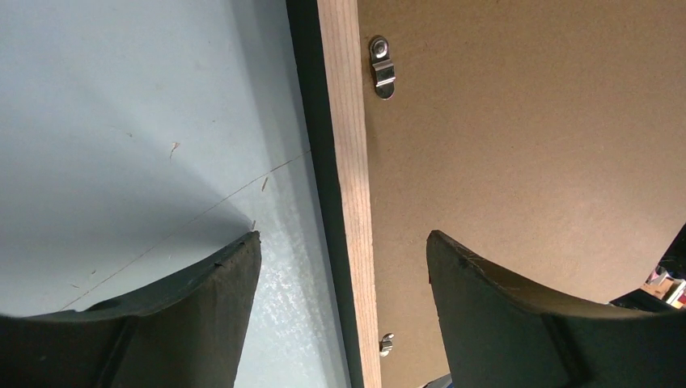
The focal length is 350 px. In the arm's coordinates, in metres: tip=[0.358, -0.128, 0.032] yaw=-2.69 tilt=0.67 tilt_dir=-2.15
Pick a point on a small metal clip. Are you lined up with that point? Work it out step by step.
Small metal clip: at (379, 50)
Going straight down, the gripper lands at: (316, 215)
Gap right in the image ≈ 0.025 m
Gap up in the image ≈ 0.071 m
Image right, in the arm's axes = (cos(yaw), sin(yaw)) = (cos(-2.69), sin(-2.69)) = (-0.900, -0.436)
Image up, in the arm's axes = (-sin(yaw), cos(yaw)) = (0.436, -0.900)
Move = gap right × image right + gap up × image up = 0.025 × (-0.900, -0.436) + 0.071 × (0.436, -0.900) = (0.008, -0.075) m
Goal = tip + move = (0.358, -0.128) + (0.008, -0.075) = (0.366, -0.203) m
Length of the move = √(0.008² + (-0.075)²) = 0.075 m
Lined up (within 0.02 m)? 0.075 ≥ 0.02, so no
